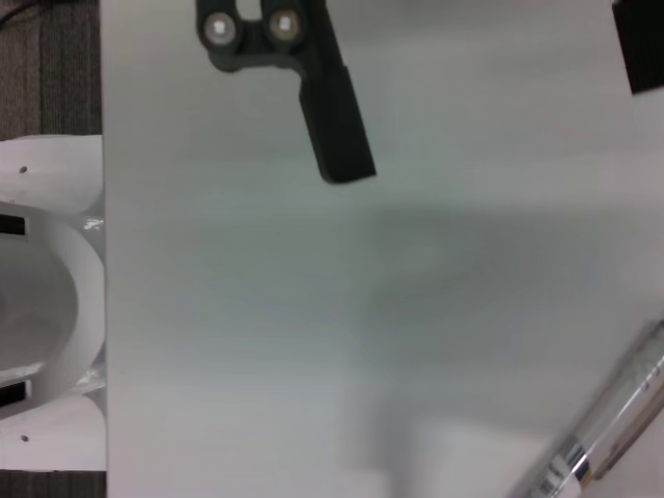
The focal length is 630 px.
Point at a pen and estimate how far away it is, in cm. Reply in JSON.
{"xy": [630, 402], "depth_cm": 18.3}
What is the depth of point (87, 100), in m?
1.033
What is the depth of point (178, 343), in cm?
20.7
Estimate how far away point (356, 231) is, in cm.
20.1
